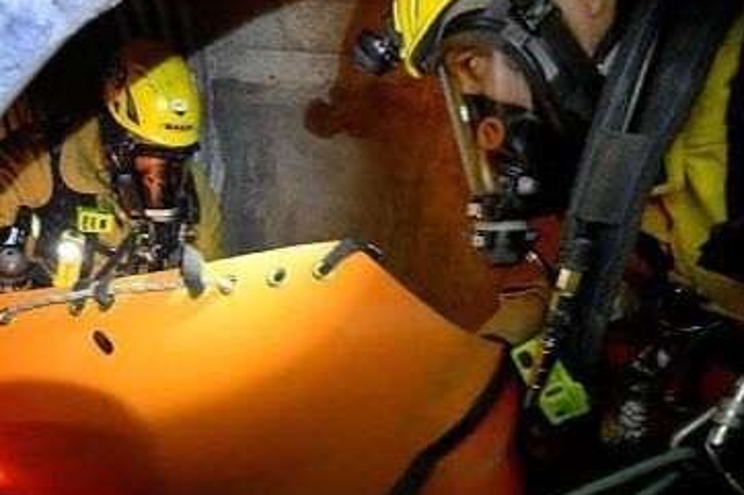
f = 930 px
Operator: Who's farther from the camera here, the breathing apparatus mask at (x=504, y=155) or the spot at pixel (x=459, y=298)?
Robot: the spot at pixel (x=459, y=298)
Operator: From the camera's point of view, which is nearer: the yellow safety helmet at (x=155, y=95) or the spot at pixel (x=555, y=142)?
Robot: the spot at pixel (x=555, y=142)
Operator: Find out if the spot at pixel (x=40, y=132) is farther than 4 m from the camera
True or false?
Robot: false
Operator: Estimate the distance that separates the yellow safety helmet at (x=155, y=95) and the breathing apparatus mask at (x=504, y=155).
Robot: 0.94 m
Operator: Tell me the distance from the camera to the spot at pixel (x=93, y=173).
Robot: 1.85 m
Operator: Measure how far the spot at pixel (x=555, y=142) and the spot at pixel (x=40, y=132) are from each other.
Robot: 1.15 m
